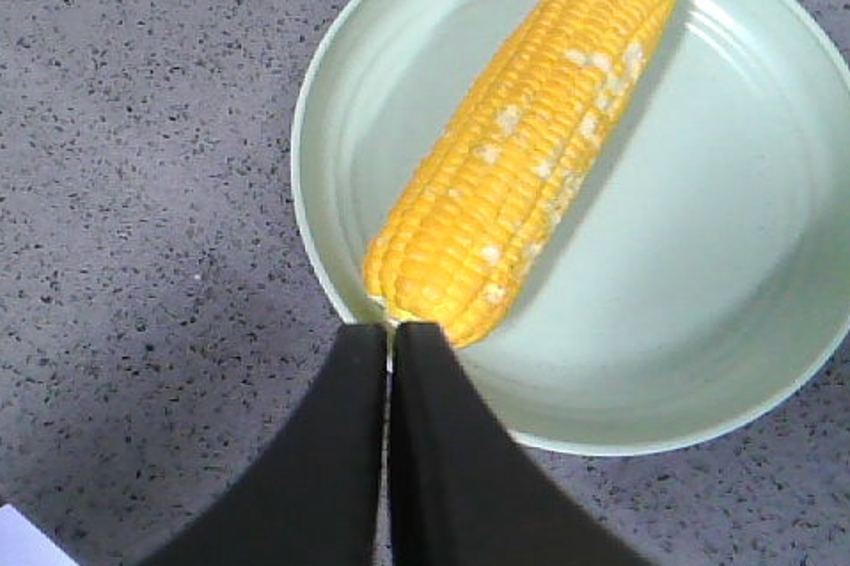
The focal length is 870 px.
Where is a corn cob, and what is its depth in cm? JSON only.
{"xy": [476, 213], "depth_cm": 23.5}
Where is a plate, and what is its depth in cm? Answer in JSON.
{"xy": [701, 275], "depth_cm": 29.5}
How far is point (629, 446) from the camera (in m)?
0.24
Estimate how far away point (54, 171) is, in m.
0.30
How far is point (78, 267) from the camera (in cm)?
28.9
